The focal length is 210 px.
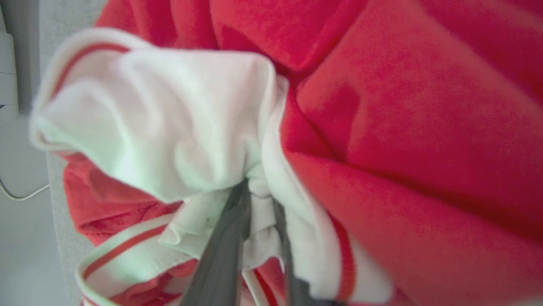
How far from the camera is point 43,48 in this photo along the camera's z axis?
120mm

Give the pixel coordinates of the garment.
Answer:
[402, 106]

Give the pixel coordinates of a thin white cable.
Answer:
(20, 199)
